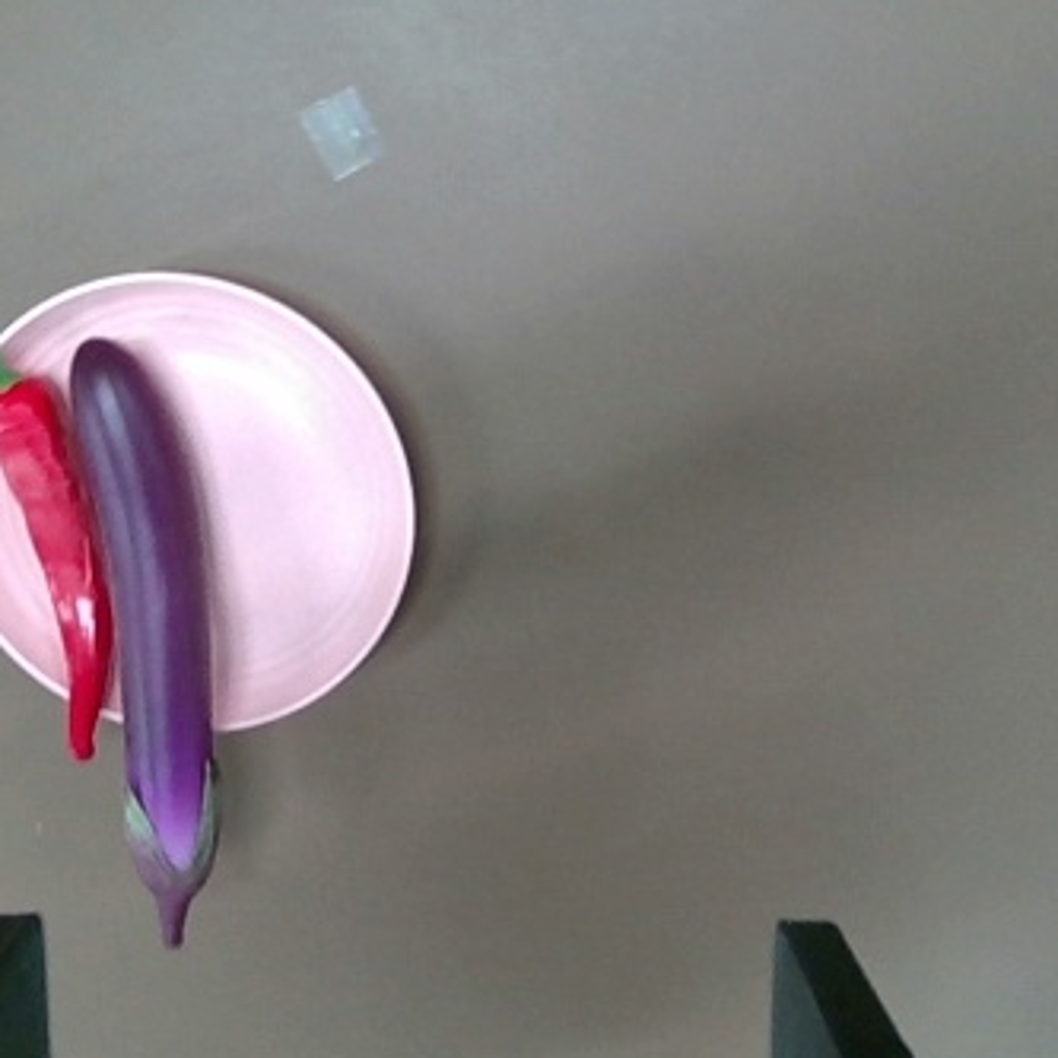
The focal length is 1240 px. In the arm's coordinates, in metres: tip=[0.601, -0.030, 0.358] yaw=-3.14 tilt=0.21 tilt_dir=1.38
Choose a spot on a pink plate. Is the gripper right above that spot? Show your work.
Pink plate: at (297, 500)
Spot straight below the gripper: (501, 378)
Gap right in the image ~ -0.087 m
Gap up in the image ~ -0.050 m
Image right, in the arm's axes = (cos(yaw), sin(yaw)) = (cos(-3.14), sin(-3.14)) = (-1.000, -0.002)
Image up, in the arm's axes = (-sin(yaw), cos(yaw)) = (0.002, -1.000)
Move = gap right * image right + gap up * image up = -0.087 * (-1.000, -0.002) + (-0.050) * (0.002, -1.000) = (0.087, 0.050) m
Goal = tip + move = (0.601, -0.030) + (0.087, 0.050) = (0.688, 0.020) m
Length of the move = sqrt(0.087**2 + 0.050**2) = 0.100 m
Lined up (within 0.02 m)? 0.100 >= 0.02, so no
